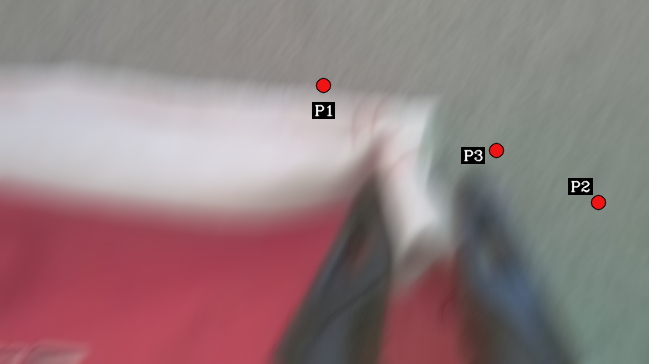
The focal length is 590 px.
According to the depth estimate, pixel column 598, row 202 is 14.8 centimetres from the camera.
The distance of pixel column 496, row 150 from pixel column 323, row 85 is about 5.1 centimetres.
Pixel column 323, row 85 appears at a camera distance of 16.6 centimetres.
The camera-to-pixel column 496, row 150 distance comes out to 15.6 centimetres.
